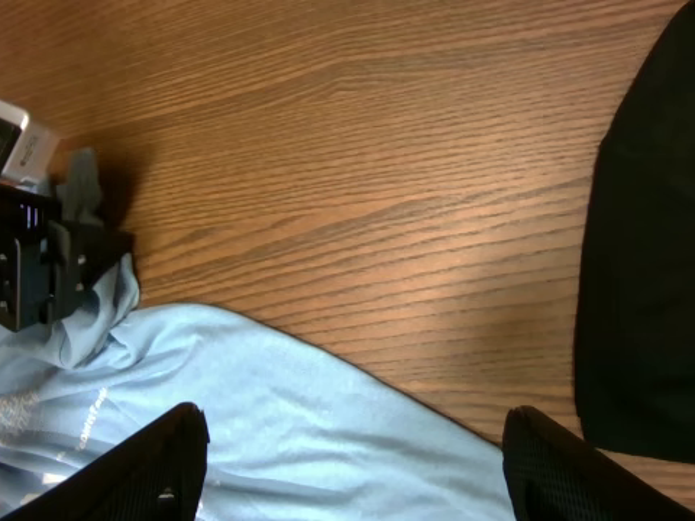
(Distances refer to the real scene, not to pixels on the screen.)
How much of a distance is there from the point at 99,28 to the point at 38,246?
21.0cm

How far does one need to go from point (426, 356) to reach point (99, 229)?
0.239 metres

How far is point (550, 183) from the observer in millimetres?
283

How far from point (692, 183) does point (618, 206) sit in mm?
39

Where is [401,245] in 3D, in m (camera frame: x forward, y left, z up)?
(0.309, -0.036, 0.010)

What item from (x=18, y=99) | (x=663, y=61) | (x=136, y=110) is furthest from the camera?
(x=18, y=99)

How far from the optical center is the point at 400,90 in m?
0.310

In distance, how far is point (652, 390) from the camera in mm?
262

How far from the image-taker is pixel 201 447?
95 millimetres

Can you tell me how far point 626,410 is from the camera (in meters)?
0.265

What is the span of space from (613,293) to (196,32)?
0.342 meters

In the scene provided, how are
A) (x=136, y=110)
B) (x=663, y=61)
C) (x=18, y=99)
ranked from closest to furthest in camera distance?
1. (x=663, y=61)
2. (x=136, y=110)
3. (x=18, y=99)

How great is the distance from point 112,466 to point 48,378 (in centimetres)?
40.1

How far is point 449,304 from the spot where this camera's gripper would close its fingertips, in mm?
215

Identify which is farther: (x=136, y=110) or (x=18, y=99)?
(x=18, y=99)

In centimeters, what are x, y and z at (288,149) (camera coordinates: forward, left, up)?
(33.3, 4.1, 7.8)

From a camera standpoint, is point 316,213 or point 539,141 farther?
point 316,213

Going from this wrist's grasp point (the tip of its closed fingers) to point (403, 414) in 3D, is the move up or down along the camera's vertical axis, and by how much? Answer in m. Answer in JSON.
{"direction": "down", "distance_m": 0.066}

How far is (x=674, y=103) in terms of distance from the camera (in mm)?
260

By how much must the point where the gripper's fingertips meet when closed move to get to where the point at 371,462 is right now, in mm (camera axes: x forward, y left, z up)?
(218, -15, -100)

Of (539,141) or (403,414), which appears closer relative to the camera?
(539,141)

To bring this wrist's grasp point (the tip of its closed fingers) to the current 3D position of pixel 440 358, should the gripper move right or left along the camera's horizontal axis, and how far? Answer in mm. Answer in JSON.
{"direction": "right", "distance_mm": 59}

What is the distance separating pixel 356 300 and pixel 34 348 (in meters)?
0.271

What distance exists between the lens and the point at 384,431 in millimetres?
310

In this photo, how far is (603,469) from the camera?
65 mm

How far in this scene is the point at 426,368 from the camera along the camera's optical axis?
11.98 inches

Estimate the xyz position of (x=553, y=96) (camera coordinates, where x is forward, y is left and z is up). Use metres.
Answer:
(0.282, -0.126, 0.100)
